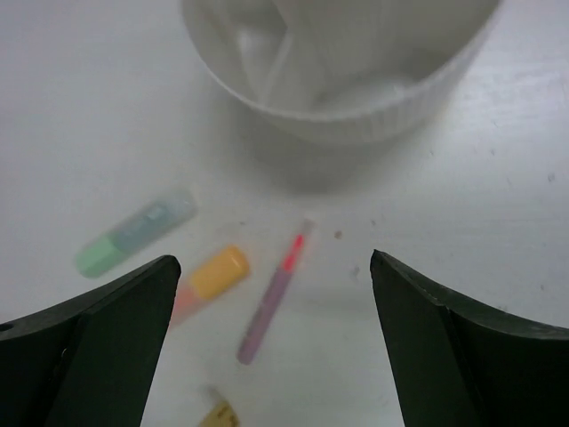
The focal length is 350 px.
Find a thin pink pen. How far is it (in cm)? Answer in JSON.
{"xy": [273, 295], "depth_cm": 24.7}
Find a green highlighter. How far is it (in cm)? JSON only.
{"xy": [174, 208], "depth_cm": 26.6}
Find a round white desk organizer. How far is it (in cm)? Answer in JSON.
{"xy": [342, 73], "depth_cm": 20.8}
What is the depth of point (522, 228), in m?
0.21
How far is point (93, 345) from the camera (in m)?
0.08
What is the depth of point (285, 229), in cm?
24.8
